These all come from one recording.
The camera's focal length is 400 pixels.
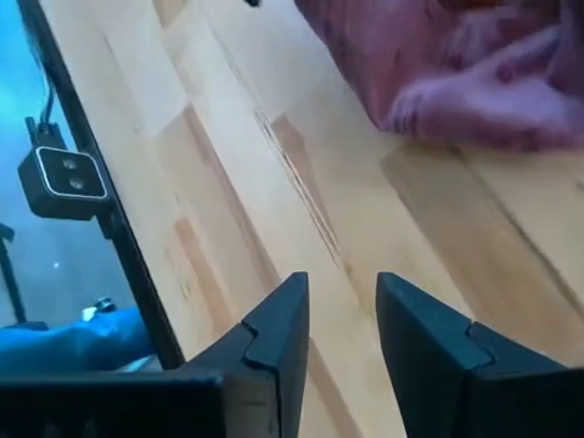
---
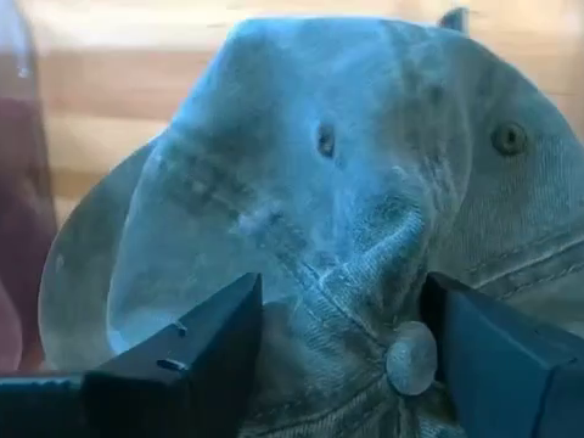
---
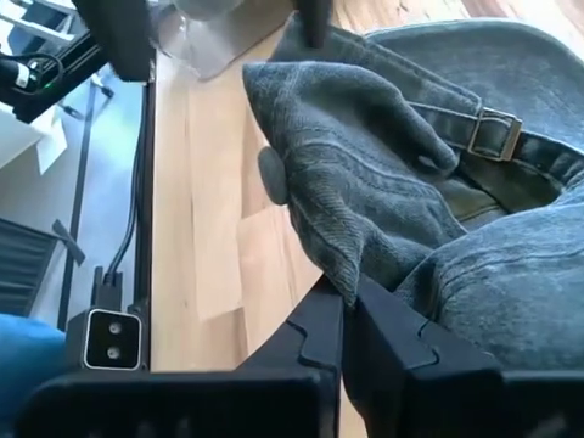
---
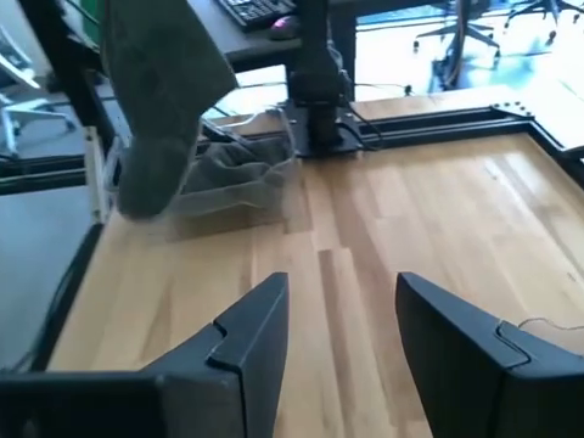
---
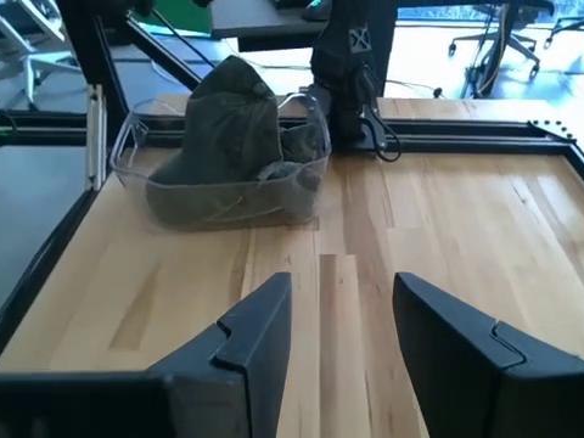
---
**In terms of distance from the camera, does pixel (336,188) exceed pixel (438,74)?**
No.

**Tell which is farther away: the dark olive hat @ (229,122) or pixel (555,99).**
Pixel (555,99).

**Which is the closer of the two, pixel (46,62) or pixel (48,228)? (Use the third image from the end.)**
Pixel (46,62).

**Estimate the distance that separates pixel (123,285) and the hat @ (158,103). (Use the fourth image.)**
26.6 cm.

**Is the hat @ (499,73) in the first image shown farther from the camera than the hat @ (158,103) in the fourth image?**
No.

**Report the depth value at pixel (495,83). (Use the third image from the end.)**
18.4 cm.

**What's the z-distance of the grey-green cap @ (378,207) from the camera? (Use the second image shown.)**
9.2 cm.

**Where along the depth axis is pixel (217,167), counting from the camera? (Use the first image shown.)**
27.6 cm.

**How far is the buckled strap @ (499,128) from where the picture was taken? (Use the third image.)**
16.5 cm.

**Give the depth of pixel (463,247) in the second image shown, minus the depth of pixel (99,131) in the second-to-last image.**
-53.7 cm.

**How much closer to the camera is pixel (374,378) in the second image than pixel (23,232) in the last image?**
161.1 cm.

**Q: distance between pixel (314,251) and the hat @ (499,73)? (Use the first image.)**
13.4 cm.

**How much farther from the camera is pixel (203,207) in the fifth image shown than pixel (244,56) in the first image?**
24.5 cm.

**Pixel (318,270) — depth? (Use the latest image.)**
46.9 cm.

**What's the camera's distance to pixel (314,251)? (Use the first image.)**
23.8 cm.

